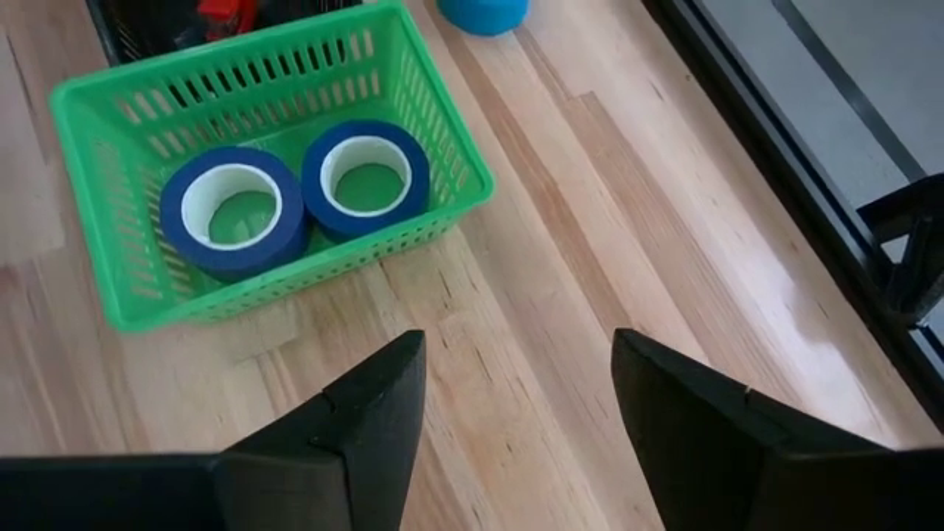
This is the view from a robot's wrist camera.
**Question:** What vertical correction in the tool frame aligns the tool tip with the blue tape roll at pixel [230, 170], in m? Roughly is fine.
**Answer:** 0.02 up

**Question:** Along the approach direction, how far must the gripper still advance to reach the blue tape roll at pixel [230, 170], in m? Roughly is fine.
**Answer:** 0.13

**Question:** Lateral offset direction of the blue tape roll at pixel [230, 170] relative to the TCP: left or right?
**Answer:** left

